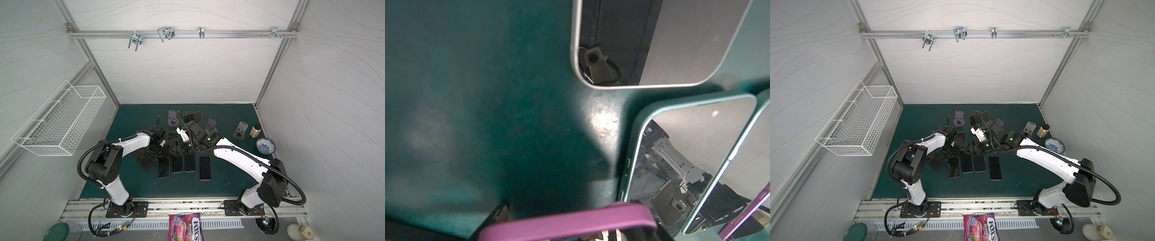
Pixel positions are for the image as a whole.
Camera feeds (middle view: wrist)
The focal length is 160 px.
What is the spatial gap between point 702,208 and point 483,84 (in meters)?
0.194

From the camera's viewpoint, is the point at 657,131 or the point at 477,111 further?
the point at 657,131

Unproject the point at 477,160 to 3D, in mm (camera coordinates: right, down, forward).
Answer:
(-49, 18, 74)

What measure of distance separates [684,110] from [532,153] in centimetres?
8.1

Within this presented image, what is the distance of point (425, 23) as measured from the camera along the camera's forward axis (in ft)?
0.155

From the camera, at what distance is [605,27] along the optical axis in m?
0.061

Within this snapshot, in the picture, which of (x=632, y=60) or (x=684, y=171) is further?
(x=684, y=171)

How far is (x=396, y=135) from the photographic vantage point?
0.059m

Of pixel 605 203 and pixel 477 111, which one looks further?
pixel 605 203

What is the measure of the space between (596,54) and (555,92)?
0.074 ft

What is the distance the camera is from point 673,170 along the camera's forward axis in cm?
10.9

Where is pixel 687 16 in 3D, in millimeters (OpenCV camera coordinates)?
(43, -38, 67)

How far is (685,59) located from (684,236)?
19.7cm

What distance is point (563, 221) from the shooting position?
2.34 inches

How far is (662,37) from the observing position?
0.224 feet

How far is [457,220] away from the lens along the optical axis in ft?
0.286

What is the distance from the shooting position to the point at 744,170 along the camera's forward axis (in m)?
0.137
